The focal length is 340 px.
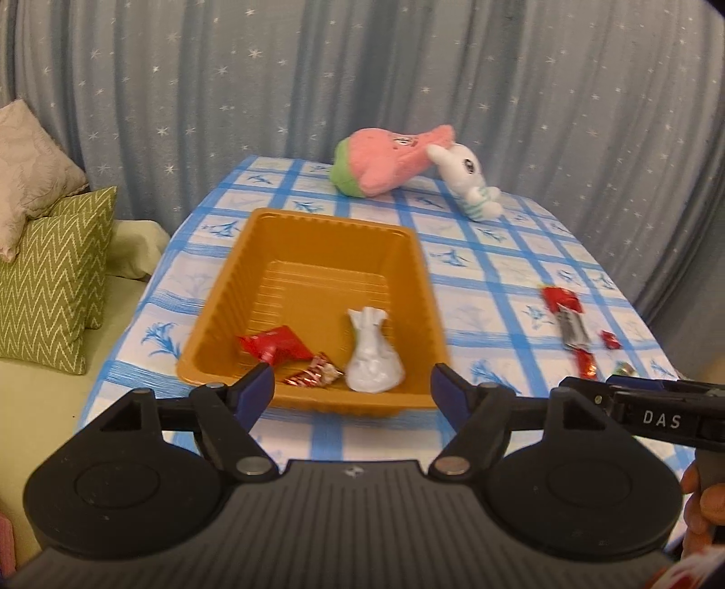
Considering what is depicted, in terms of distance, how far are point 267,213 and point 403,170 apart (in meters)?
0.30

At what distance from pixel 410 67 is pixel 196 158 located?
1.984ft

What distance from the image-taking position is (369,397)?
0.769 ft

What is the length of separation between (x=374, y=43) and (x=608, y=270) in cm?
115.8

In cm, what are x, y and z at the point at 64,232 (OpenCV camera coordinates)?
(-66.1, -12.5, 55.6)

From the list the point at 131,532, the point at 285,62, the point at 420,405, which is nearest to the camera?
the point at 131,532

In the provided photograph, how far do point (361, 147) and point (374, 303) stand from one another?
322 mm

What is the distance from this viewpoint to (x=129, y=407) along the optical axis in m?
0.08

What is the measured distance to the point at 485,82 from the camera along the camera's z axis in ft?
2.26

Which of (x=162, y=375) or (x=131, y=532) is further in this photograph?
(x=162, y=375)

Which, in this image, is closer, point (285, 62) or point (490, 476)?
point (490, 476)

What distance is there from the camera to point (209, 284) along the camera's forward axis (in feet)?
1.26

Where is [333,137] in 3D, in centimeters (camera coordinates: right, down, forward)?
(-5.1, -38.2, 80.5)

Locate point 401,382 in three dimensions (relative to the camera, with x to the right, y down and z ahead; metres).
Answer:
(0.046, 0.091, 0.311)

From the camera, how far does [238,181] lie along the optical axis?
2.079ft

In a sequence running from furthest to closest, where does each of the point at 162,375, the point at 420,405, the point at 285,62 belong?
the point at 285,62, the point at 162,375, the point at 420,405

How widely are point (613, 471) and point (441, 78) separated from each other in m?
0.81

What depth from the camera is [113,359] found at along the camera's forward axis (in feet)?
0.90

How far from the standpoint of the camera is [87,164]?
0.75m

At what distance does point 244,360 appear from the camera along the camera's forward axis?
1.015 feet

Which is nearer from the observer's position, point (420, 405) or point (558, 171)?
point (420, 405)

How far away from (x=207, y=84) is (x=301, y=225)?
0.58m

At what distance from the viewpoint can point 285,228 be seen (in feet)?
1.38
